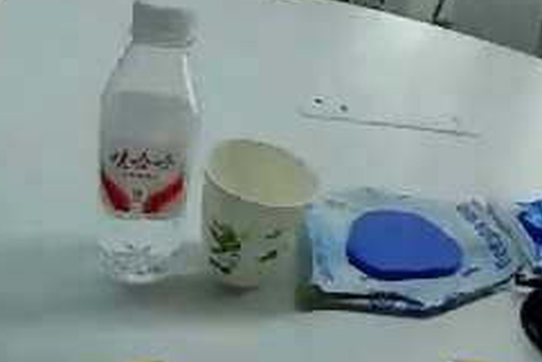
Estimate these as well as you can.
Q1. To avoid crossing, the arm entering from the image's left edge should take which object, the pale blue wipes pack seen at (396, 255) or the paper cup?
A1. the paper cup

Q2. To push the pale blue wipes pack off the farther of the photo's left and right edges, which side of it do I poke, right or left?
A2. right

